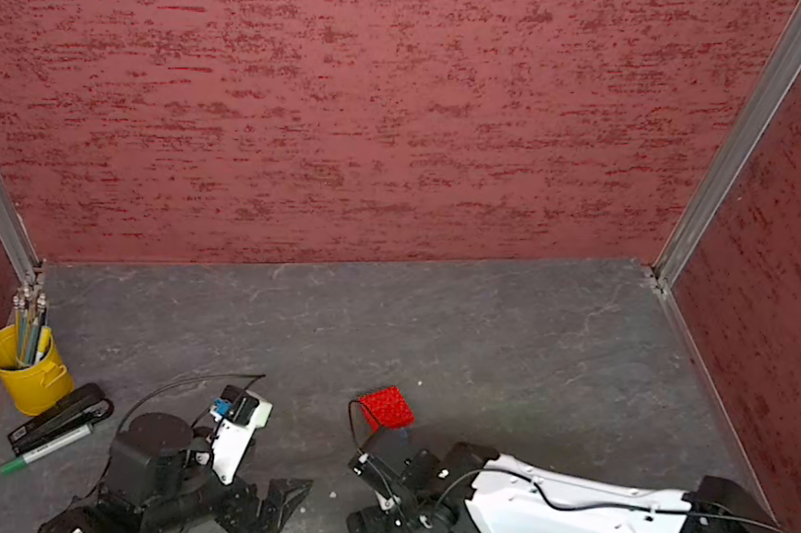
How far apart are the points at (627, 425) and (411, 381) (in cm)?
33.8
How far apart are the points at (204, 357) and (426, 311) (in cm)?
39.8
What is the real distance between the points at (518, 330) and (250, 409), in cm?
64.3
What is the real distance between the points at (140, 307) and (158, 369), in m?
0.145
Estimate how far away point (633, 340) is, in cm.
114.3
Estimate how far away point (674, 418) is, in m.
1.042
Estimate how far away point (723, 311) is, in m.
1.112
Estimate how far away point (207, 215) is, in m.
1.172
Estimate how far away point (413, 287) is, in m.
1.214
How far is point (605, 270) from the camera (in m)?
1.240
